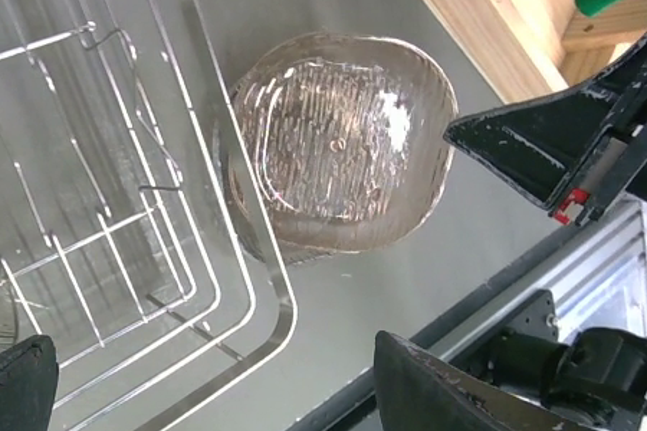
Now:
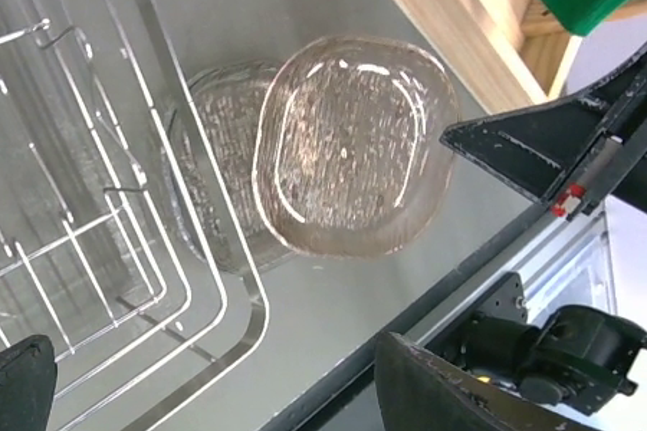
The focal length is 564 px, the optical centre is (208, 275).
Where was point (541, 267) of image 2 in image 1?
[574, 286]
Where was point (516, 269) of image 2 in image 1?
[548, 287]
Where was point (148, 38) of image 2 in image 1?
[189, 42]
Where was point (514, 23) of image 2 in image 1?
[554, 39]
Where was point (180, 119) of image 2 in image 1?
[218, 120]
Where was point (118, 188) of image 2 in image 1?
[153, 187]
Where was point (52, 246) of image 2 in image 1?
[87, 241]
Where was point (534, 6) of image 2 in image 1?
[575, 22]
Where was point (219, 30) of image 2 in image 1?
[258, 37]
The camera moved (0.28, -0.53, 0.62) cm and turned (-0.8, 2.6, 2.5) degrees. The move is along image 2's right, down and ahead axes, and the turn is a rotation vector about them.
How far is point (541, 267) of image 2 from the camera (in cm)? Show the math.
In image 1: (574, 286)
Lens distortion: small
With the camera's turn undone = (574, 286) rotated by (0.8, -2.6, -2.5) degrees = (539, 263)
Disparity in y = 263 - 267 = -4 px, too small to triangulate
Estimated depth ≈ 66.1 cm
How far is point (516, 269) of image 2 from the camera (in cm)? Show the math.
In image 1: (548, 287)
Lens distortion: small
With the camera's turn undone = (548, 287) rotated by (0.8, -2.6, -2.5) degrees = (514, 265)
Disparity in y = 265 - 269 = -4 px, too small to triangulate
Estimated depth ≈ 63.0 cm
